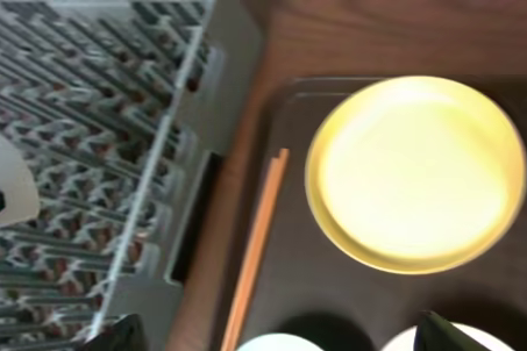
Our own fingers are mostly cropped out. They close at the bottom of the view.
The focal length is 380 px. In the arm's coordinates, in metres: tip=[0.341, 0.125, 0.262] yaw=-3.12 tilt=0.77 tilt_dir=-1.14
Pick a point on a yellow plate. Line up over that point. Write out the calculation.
Yellow plate: at (418, 164)
Where the gripper would land: (381, 318)
Error right in the image ≈ 0.043 m
Error up in the image ≈ 0.141 m
Image right, in the arm's axes = (cos(yaw), sin(yaw)) = (cos(-3.12), sin(-3.12)) = (-1.000, -0.022)
Image up, in the arm's axes = (-sin(yaw), cos(yaw)) = (0.022, -1.000)
Move = error right × image right + error up × image up = 0.043 × (-1.000, -0.022) + 0.141 × (0.022, -1.000) = (-0.040, -0.142) m
Target = tip + move = (0.341, 0.125) + (-0.040, -0.142) = (0.301, -0.017) m
Length of the move = √((-0.040)² + (-0.142)²) = 0.148 m
Lined up before the move (within 0.02 m)? 0.148 ≥ 0.02, so no
